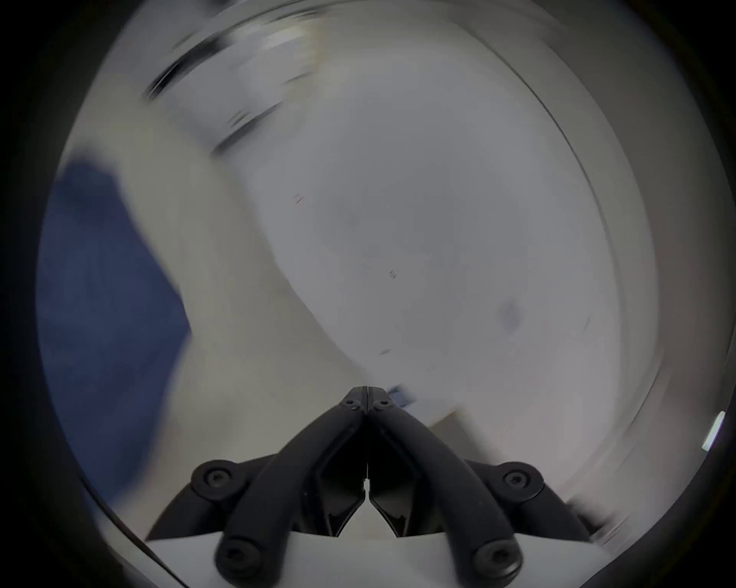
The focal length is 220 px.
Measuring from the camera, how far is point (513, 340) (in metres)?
1.28

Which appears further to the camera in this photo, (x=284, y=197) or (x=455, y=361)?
(x=455, y=361)

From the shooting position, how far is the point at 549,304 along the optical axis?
125.5 cm

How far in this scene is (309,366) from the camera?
2.327ft

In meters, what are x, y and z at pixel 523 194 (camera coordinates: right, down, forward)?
(1.072, -0.696, 1.149)

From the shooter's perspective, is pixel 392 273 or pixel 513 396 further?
pixel 513 396

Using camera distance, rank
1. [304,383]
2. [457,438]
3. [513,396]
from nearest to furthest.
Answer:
1. [304,383]
2. [457,438]
3. [513,396]

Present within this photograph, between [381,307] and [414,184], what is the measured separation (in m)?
0.73

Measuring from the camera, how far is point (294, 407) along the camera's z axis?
476 mm

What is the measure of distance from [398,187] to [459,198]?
0.37 meters

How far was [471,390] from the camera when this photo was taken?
1.30 meters

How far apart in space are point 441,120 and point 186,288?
1.57 meters

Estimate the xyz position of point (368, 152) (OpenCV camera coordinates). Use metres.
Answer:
(0.001, -0.812, 1.074)

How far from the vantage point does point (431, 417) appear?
124.4 cm

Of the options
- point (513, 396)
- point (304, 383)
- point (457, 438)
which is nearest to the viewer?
point (304, 383)

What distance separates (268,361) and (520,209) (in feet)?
5.31

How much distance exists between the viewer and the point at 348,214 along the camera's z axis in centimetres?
111.6

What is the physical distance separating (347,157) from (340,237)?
1.565 ft

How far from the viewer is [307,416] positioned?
1.625 ft

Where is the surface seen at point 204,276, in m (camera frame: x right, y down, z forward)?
(-0.372, -0.041, 0.400)

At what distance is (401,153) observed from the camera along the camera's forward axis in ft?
3.55

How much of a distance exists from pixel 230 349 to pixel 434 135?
4.827 feet

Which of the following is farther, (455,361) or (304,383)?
(455,361)
